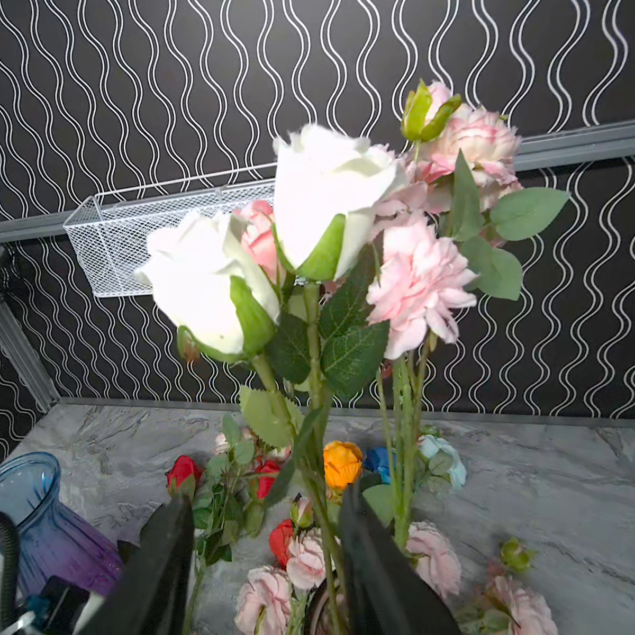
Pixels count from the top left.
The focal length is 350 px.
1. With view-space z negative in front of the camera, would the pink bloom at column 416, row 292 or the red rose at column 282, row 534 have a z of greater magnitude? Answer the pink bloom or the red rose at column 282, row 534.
The red rose.
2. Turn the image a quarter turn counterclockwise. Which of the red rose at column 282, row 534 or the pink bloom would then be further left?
The pink bloom.
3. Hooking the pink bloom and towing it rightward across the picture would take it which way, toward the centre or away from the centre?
Away from the centre.
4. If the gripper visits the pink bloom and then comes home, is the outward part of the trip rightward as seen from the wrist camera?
Yes.
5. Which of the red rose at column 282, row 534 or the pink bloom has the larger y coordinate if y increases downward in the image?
The red rose.
